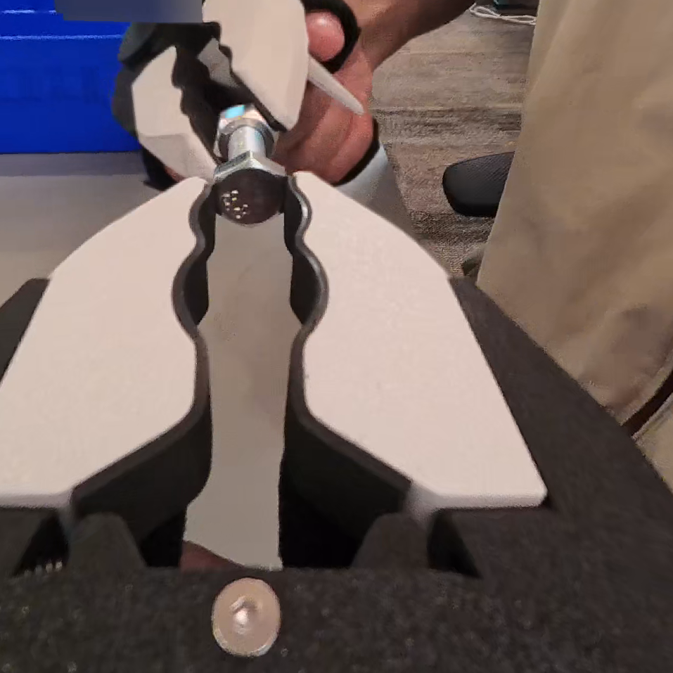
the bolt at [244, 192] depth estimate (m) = 0.126
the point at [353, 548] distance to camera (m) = 0.249
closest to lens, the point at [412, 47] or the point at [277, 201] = point at [277, 201]
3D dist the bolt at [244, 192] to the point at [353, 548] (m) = 0.169
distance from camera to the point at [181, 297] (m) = 0.089
